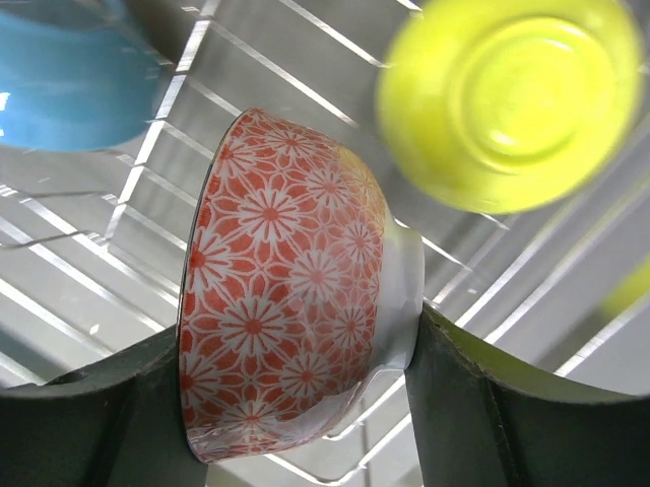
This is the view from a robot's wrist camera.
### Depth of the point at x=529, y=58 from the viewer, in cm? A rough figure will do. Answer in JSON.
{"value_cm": 14}

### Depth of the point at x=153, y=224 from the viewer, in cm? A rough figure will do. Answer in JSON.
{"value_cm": 28}

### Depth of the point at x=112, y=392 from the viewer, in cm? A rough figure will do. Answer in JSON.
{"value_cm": 6}

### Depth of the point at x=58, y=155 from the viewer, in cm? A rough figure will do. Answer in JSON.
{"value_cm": 27}

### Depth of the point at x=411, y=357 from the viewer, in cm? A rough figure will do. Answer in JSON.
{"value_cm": 12}

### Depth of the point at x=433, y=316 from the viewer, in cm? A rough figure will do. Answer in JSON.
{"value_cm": 12}

